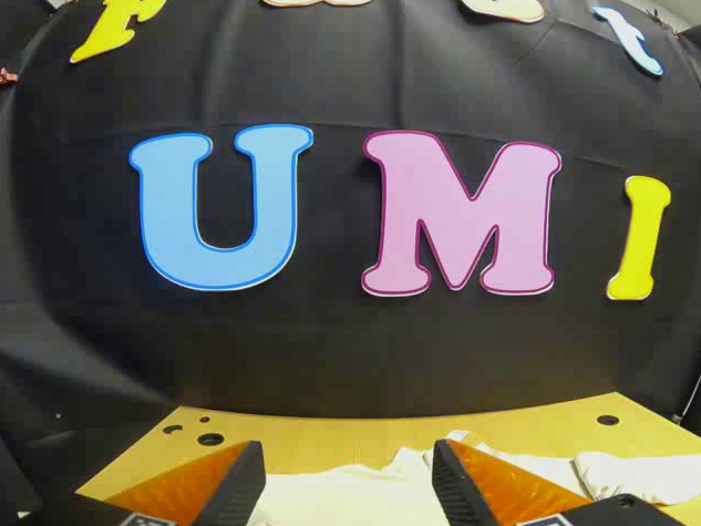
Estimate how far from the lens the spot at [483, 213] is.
Around 578 mm
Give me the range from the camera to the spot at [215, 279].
Around 595 mm
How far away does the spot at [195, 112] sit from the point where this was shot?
Around 551 mm
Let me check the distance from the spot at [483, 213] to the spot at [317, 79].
Around 397 mm
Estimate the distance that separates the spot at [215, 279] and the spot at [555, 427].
Around 736 mm
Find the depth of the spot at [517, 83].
Around 549 mm
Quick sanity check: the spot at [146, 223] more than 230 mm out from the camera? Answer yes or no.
Yes
